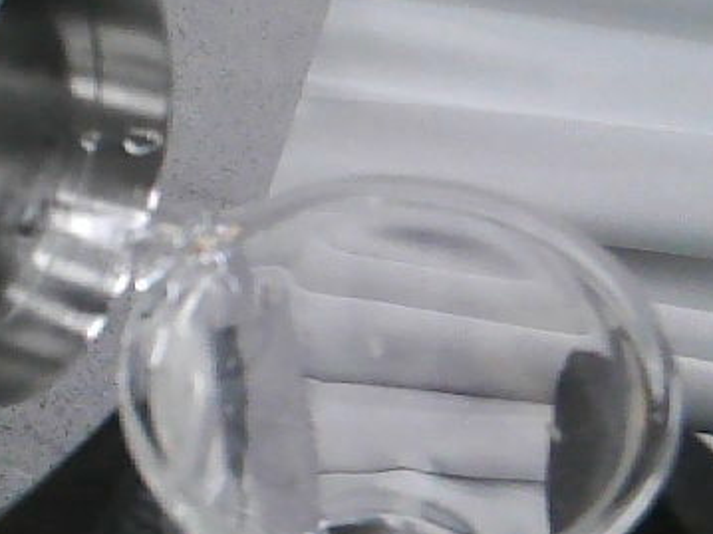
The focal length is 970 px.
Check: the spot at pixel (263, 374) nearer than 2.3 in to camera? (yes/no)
No
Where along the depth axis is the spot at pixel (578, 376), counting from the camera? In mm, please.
About 108 mm
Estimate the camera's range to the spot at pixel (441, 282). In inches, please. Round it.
About 4 in
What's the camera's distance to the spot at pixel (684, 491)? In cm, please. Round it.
About 9 cm
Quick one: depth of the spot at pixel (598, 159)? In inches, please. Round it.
About 25 in
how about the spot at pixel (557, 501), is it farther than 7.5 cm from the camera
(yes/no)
Yes
